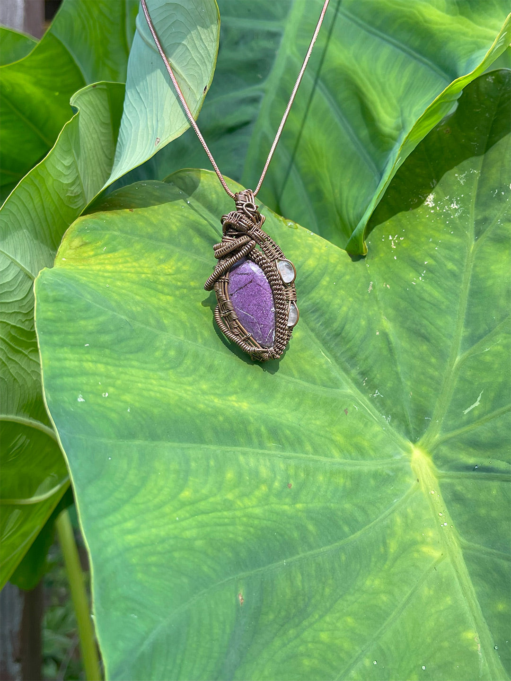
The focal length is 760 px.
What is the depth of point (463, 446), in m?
0.28
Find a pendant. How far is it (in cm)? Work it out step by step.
Pixel: (253, 283)
Opposite edges: (238, 192), (264, 361)
Size in pixels = √((264 − 238)² + (361 − 192)²) = 171 px
Physical size ≈ 5.8 cm
Depth = focal length × physical size / size in pixels = 760 × 5.8 / 171 = 25.8 cm
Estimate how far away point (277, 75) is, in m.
0.33
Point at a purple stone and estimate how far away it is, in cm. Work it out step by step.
Pixel: (252, 300)
Opposite edges: (240, 260), (268, 346)
Size in pixels = √((268 − 240)² + (346 − 260)²) = 90 px
Physical size ≈ 3.1 cm
Depth = focal length × physical size / size in pixels = 760 × 3.1 / 90 = 26.2 cm
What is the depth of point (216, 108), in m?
0.34
